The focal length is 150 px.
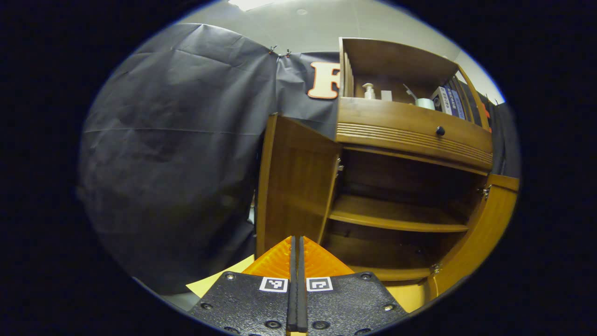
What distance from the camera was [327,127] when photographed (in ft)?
2.289

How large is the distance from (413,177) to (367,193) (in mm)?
234

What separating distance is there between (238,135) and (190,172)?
25.4cm

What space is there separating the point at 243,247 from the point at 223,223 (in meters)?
0.217

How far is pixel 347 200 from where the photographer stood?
1.792 feet

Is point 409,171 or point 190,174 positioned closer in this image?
point 190,174

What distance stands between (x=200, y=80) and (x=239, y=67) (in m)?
0.232

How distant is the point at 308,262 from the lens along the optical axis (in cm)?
8.6

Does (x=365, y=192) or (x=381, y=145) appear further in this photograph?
(x=365, y=192)

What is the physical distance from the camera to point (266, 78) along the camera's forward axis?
0.661 m

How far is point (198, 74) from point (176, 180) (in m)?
0.449

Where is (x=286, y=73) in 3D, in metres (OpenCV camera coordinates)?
(-0.076, -0.651, 0.718)

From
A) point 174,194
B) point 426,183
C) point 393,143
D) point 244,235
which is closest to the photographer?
point 393,143

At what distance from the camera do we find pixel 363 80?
575 millimetres

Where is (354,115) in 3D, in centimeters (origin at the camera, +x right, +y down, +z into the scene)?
(12.6, -14.1, 30.2)

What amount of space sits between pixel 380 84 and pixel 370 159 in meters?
0.434

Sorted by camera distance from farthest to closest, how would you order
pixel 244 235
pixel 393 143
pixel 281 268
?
1. pixel 244 235
2. pixel 393 143
3. pixel 281 268

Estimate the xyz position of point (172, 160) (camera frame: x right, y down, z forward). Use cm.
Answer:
(-40.6, -3.2, 35.1)

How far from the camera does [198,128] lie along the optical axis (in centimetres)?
41.6

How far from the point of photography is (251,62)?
55.6 cm

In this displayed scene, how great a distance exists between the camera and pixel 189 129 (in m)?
0.386

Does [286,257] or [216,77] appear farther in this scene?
[216,77]

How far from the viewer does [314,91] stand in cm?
69.3
